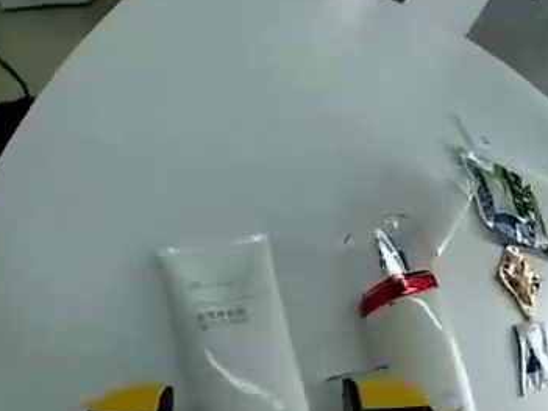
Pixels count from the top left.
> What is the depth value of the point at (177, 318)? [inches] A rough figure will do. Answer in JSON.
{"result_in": 6}
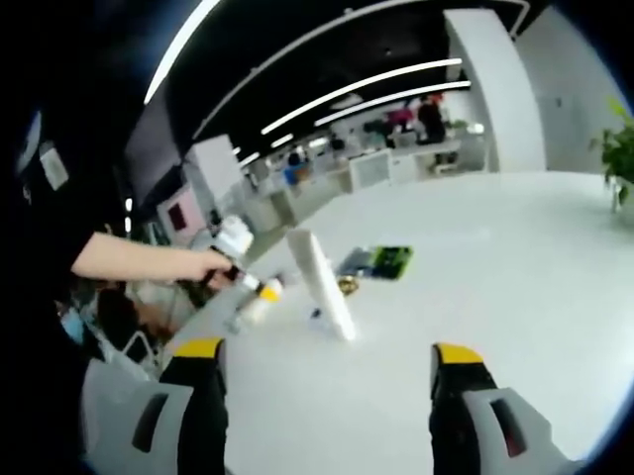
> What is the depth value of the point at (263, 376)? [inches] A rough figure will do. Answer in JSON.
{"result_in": 11}
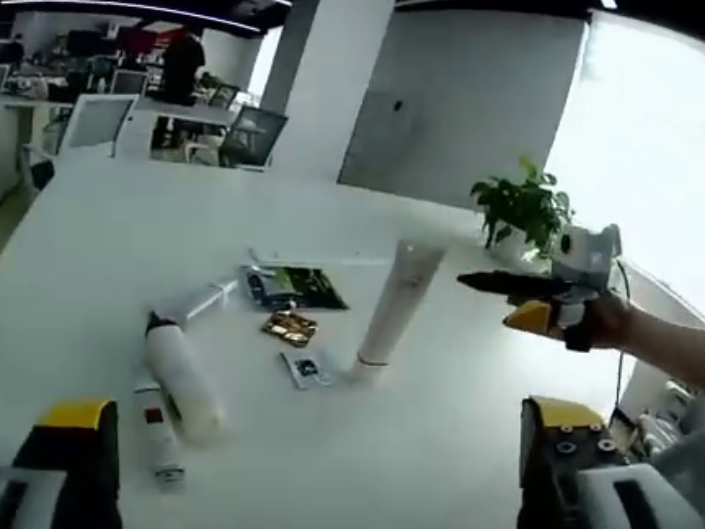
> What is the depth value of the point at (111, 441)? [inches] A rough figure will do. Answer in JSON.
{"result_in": 3}
